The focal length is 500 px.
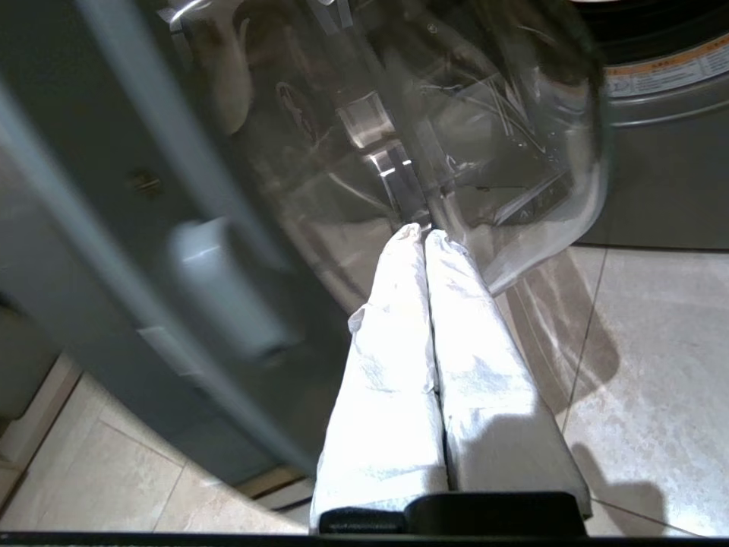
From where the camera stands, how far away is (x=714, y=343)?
0.644 metres

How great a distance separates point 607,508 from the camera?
61.0 centimetres

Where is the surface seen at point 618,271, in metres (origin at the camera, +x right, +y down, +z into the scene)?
(0.397, -0.003, 0.751)

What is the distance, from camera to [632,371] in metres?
0.675

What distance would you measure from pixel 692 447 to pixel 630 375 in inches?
4.49

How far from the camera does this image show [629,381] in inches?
26.38

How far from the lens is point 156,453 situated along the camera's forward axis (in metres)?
1.052

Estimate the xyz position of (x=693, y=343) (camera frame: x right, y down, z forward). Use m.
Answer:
(0.453, 0.096, 0.656)

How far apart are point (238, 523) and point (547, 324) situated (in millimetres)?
642

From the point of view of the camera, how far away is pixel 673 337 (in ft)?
2.199

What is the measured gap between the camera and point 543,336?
758 mm

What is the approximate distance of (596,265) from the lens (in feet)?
2.534

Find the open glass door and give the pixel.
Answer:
(423, 137)

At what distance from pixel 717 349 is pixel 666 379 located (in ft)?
0.250

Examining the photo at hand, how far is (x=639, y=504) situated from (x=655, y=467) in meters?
0.051
